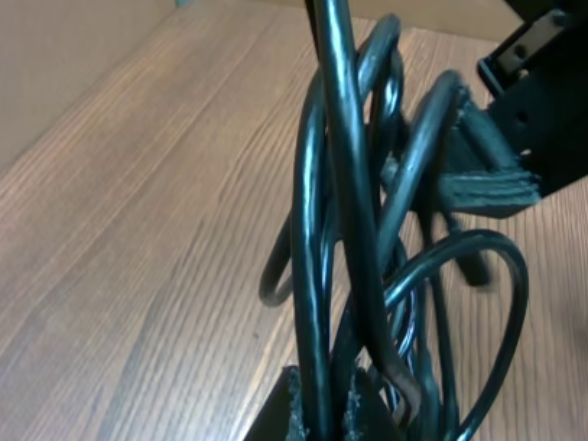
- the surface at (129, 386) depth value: 40.4cm
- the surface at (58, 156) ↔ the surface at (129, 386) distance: 32.2cm
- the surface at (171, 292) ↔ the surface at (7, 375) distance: 14.7cm
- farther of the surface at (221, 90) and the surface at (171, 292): The surface at (221, 90)
